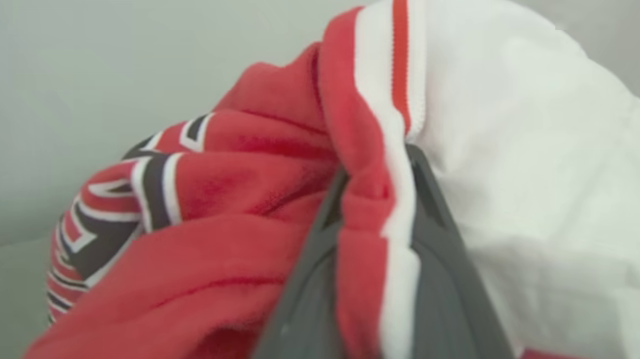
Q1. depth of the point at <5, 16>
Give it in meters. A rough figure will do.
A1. 0.40 meters

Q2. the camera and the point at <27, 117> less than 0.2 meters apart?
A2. Nope

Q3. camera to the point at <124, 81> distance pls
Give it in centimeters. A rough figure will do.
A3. 50 centimeters

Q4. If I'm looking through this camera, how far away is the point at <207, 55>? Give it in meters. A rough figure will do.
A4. 0.53 meters

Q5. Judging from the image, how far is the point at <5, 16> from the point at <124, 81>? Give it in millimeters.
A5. 119 millimeters

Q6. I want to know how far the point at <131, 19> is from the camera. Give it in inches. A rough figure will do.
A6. 18 inches

